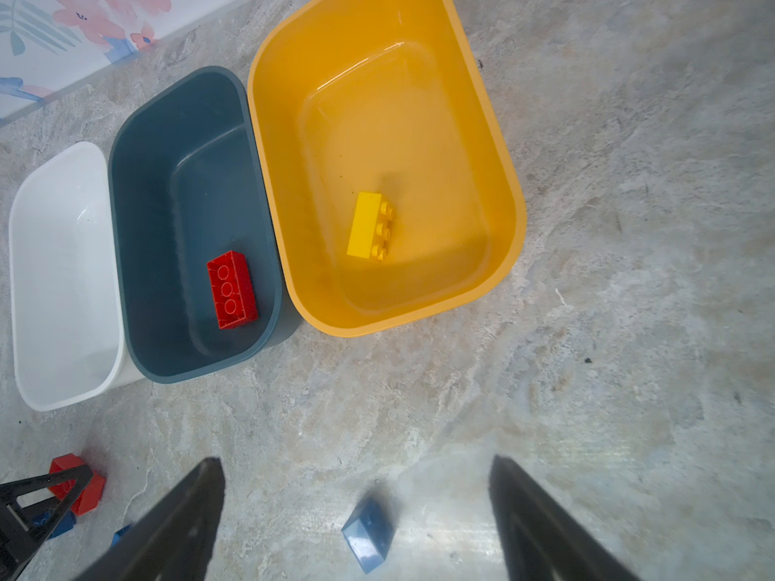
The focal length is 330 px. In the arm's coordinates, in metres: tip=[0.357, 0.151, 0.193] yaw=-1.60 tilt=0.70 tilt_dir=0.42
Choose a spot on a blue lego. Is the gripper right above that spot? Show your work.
Blue lego: at (366, 529)
Where the gripper would land: (431, 390)
Offset right in the image ≈ -0.046 m
Offset up in the image ≈ -0.089 m
Image right, in the arm's axes = (cos(yaw), sin(yaw)) = (cos(-1.60), sin(-1.60)) = (-0.029, -1.000)
Image up, in the arm's axes = (-sin(yaw), cos(yaw)) = (1.000, -0.029)
Move = offset right × image right + offset up × image up = -0.046 × (-0.029, -1.000) + (-0.089) × (1.000, -0.029) = (-0.088, 0.049) m
Target = tip + move = (0.357, 0.151) + (-0.088, 0.049) = (0.269, 0.200) m
Distance to move = √((-0.088)² + 0.049²) = 0.101 m
Lined up (within 0.02 m)? 0.101 ≥ 0.02, so no
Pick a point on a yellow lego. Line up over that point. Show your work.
Yellow lego: at (369, 235)
Where the gripper would land: (431, 390)
Offset right in the image ≈ -0.038 m
Offset up in the image ≈ 0.113 m
Image right, in the arm's axes = (cos(yaw), sin(yaw)) = (cos(-1.60), sin(-1.60)) = (-0.029, -1.000)
Image up, in the arm's axes = (-sin(yaw), cos(yaw)) = (1.000, -0.029)
Move = offset right × image right + offset up × image up = -0.038 × (-0.029, -1.000) + 0.113 × (1.000, -0.029) = (0.114, 0.035) m
Target = tip + move = (0.357, 0.151) + (0.114, 0.035) = (0.471, 0.186) m
Distance to move = √(0.114² + 0.035²) = 0.119 m
Lined up before the move (within 0.02 m)? 0.119 ≥ 0.02, so no
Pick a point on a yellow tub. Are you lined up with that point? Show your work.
Yellow tub: at (373, 115)
Where the gripper would land: (431, 390)
Offset right in the image ≈ -0.042 m
Offset up in the image ≈ 0.226 m
Image right, in the arm's axes = (cos(yaw), sin(yaw)) = (cos(-1.60), sin(-1.60)) = (-0.029, -1.000)
Image up, in the arm's axes = (-sin(yaw), cos(yaw)) = (1.000, -0.029)
Move = offset right × image right + offset up × image up = -0.042 × (-0.029, -1.000) + 0.226 × (1.000, -0.029) = (0.227, 0.035) m
Target = tip + move = (0.357, 0.151) + (0.227, 0.035) = (0.584, 0.186) m
Distance to move = √(0.227² + 0.035²) = 0.230 m
Lined up (within 0.02 m)? 0.230 ≥ 0.02, so no
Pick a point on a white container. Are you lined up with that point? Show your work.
White container: at (72, 359)
Where the gripper would land: (431, 390)
Offset right in the image ≈ -0.411 m
Offset up in the image ≈ 0.019 m
Image right, in the arm's axes = (cos(yaw), sin(yaw)) = (cos(-1.60), sin(-1.60)) = (-0.029, -1.000)
Image up, in the arm's axes = (-sin(yaw), cos(yaw)) = (1.000, -0.029)
Move = offset right × image right + offset up × image up = -0.411 × (-0.029, -1.000) + 0.019 × (1.000, -0.029) = (0.031, 0.410) m
Target = tip + move = (0.357, 0.151) + (0.031, 0.410) = (0.388, 0.561) m
Distance to move = √(0.031² + 0.410²) = 0.411 m
Lined up (within 0.02 m)? 0.411 ≥ 0.02, so no
